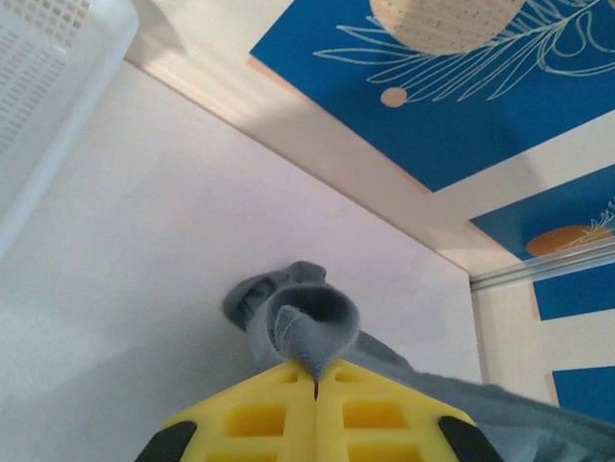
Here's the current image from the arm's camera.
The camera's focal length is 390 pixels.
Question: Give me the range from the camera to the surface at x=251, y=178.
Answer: 60.5 centimeters.

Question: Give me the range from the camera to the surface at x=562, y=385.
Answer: 79.8 centimeters.

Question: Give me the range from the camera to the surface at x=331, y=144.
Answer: 63.8 centimeters.

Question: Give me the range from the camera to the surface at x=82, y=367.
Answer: 37.7 centimeters.

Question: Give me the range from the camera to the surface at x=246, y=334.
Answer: 50.5 centimeters.

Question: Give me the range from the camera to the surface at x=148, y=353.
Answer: 42.0 centimeters.

